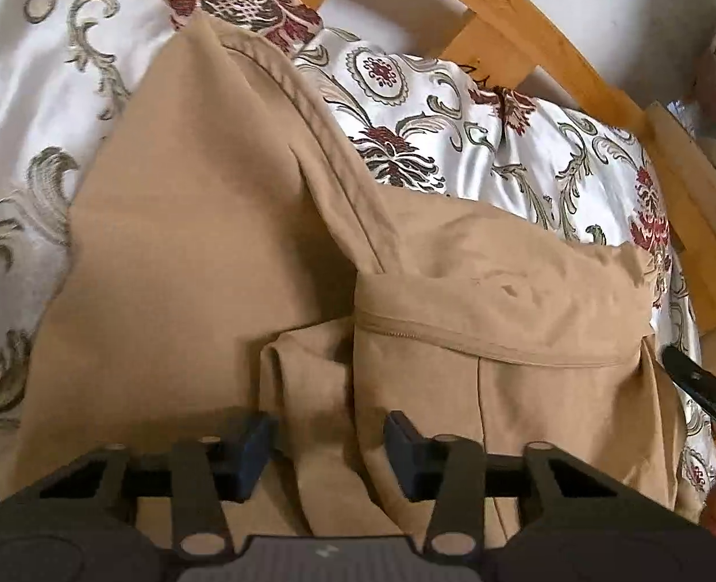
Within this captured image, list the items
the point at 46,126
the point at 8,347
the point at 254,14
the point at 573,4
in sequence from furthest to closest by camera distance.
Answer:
the point at 573,4, the point at 254,14, the point at 46,126, the point at 8,347

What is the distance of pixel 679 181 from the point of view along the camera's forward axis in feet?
1.622

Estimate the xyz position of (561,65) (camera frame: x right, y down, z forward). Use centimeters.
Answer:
(25.5, -28.3, 43.7)

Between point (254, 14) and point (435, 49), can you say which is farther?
point (435, 49)

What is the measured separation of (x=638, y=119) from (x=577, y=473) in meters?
0.650

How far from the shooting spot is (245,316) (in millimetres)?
159

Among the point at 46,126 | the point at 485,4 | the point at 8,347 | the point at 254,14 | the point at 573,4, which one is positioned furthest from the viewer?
the point at 573,4

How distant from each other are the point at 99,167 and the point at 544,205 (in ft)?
1.161

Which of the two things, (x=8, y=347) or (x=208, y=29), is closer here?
(x=8, y=347)

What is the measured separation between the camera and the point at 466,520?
6.3 cm

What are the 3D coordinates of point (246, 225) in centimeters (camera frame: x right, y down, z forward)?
(-4.5, -2.7, 16.8)

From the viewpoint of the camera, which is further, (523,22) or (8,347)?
(523,22)

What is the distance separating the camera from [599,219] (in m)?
0.384

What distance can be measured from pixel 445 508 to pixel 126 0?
30.4 cm

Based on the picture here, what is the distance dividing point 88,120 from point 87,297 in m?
0.103

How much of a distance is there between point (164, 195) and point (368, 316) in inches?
3.69

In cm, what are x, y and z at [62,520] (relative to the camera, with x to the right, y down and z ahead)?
(-4.9, 3.8, 5.2)

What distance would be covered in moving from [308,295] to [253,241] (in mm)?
31

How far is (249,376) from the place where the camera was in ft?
0.504

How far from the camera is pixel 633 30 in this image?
1.511 ft

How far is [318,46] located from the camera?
0.305 m

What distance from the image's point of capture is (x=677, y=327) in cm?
42.0

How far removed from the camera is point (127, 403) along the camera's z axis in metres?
0.129
